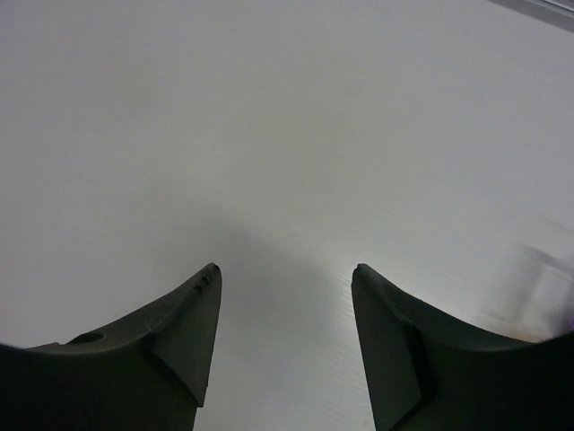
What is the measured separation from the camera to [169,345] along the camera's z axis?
84 millimetres

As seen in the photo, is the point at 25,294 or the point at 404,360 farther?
the point at 25,294

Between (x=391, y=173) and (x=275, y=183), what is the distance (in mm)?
119

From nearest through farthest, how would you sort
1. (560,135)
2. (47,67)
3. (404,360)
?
(404,360), (560,135), (47,67)

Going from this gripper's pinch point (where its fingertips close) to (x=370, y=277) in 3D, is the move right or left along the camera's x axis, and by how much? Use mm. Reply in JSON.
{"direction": "right", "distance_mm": 30}

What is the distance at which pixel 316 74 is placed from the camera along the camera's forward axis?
0.386 meters

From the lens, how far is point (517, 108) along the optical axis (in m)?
0.364

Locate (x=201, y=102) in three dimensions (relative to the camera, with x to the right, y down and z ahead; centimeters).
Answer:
(-10.0, -12.7, 38.9)

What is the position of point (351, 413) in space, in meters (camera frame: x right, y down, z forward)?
(0.055, 0.180, 0.323)

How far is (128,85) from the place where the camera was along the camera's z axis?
400 millimetres

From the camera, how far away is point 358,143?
14.50 inches

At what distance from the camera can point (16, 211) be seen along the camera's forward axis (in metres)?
0.382

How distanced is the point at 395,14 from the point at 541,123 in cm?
19.4

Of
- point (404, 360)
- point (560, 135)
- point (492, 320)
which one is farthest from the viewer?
point (560, 135)

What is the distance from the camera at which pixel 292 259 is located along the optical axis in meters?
0.352

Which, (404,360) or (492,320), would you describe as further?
(492,320)

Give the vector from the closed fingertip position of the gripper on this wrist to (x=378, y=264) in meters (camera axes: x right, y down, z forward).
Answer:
(0.088, 0.022, 0.196)

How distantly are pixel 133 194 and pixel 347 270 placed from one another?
0.239 metres

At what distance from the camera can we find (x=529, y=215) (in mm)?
343

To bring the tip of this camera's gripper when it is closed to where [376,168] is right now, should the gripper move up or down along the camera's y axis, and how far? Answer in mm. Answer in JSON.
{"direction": "up", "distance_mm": 74}

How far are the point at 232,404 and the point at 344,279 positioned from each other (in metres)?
0.159

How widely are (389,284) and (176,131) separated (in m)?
0.333

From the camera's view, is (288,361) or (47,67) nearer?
(288,361)

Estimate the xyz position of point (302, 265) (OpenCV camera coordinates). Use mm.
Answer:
(11, 47, 350)

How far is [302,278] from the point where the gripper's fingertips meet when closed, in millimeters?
203

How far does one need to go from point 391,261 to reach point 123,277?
10.69 inches

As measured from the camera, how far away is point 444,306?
0.334 metres
